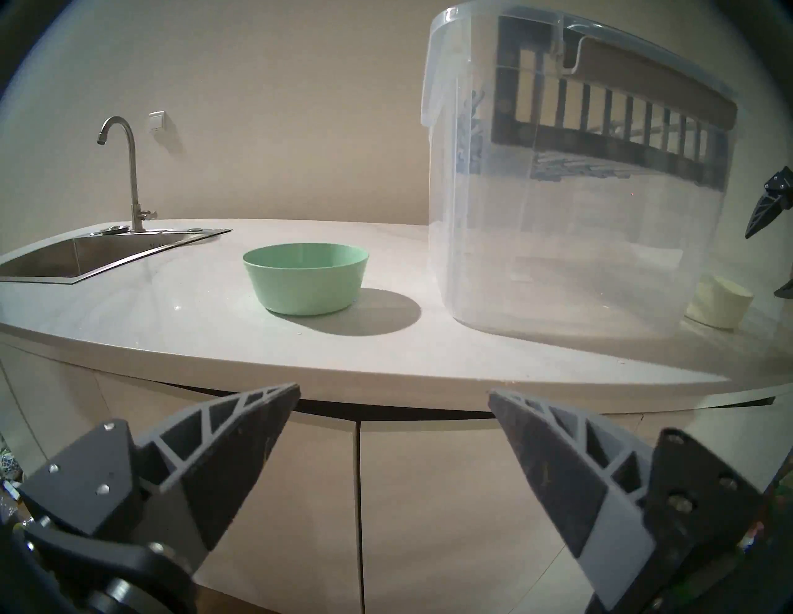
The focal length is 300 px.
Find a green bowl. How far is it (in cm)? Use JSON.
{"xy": [305, 278], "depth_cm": 23.8}
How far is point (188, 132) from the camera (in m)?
1.05
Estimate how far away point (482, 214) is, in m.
0.21
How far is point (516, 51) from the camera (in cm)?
15.9
